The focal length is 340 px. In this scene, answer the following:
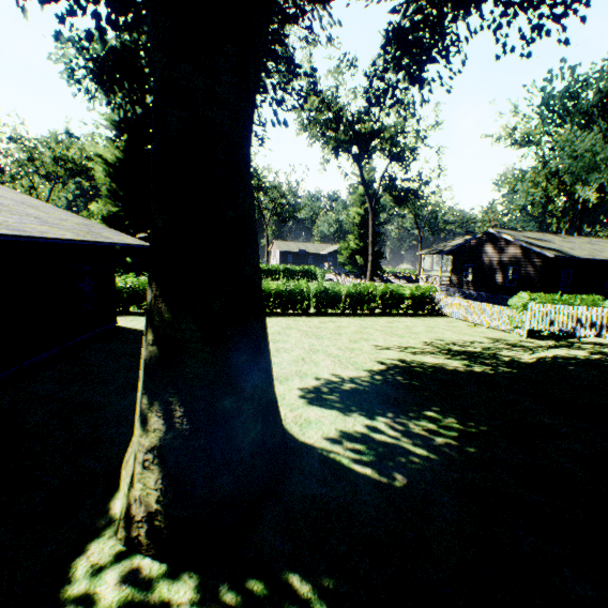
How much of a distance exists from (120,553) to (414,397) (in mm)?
7050

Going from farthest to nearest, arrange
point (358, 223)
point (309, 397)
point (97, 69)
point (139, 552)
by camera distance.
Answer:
point (358, 223), point (97, 69), point (309, 397), point (139, 552)

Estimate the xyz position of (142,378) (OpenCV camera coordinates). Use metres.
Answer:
(-2.23, 1.03, 4.74)

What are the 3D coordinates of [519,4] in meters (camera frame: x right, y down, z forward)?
(6.39, -8.84, 10.28)

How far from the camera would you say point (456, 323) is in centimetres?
2027

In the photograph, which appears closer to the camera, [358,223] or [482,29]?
[482,29]

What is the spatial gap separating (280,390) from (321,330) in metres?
7.78

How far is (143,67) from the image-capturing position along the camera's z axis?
11141mm

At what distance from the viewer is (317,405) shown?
8.09m

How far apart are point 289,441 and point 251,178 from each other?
4.67m

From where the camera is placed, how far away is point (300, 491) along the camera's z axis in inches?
199

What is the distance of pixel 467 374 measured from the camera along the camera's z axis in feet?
36.1

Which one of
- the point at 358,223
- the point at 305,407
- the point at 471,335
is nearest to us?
the point at 305,407

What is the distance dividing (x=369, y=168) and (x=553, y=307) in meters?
37.2

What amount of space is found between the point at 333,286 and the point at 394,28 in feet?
40.9

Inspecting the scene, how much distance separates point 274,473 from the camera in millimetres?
4962

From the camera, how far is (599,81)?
2108 cm

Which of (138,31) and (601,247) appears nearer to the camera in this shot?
(138,31)

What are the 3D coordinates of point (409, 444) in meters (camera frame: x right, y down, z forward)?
(2.04, 2.71, 6.53)

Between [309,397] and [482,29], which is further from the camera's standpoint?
[482,29]

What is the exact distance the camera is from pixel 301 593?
3514mm

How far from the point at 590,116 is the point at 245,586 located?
2900cm

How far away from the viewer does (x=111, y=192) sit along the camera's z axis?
105 feet
